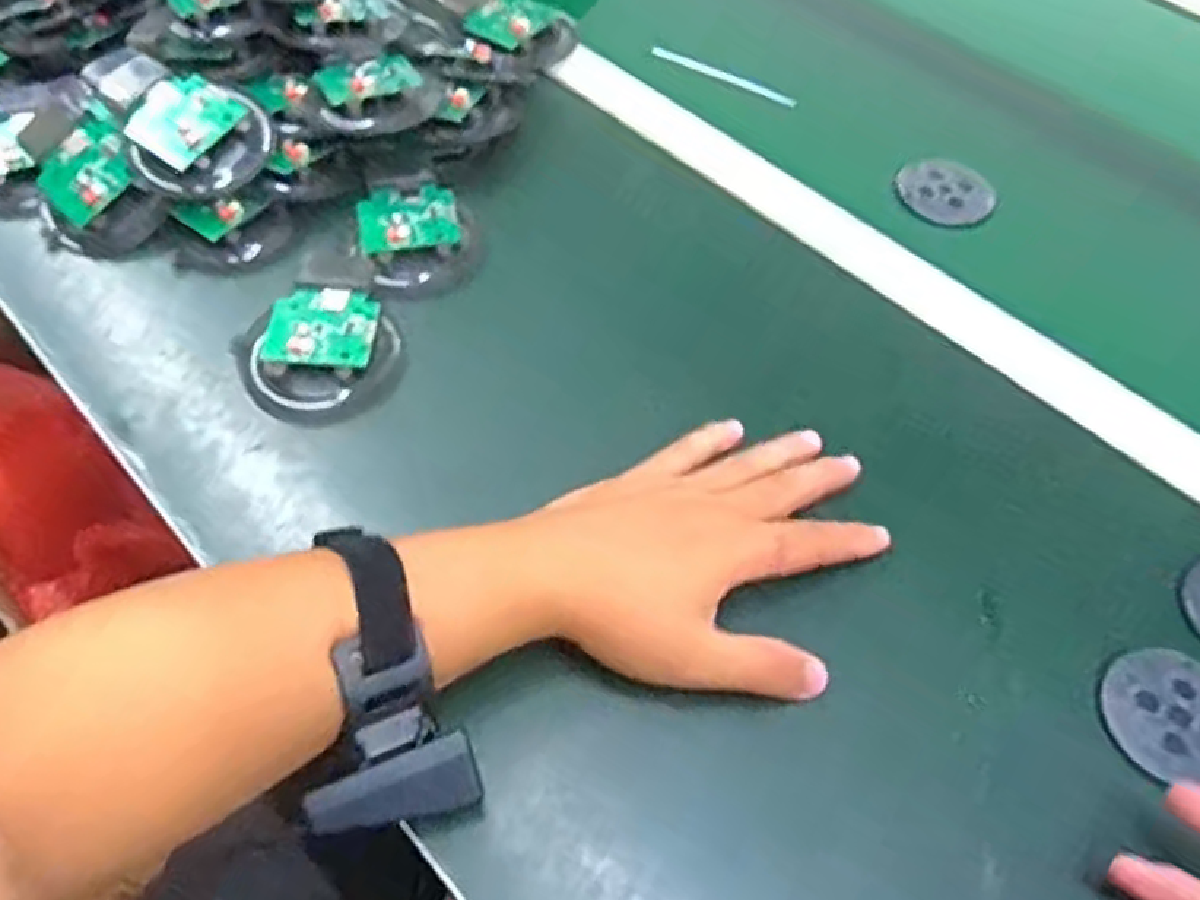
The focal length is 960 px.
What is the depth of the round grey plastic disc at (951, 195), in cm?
64.0
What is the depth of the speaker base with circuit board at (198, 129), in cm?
60.2
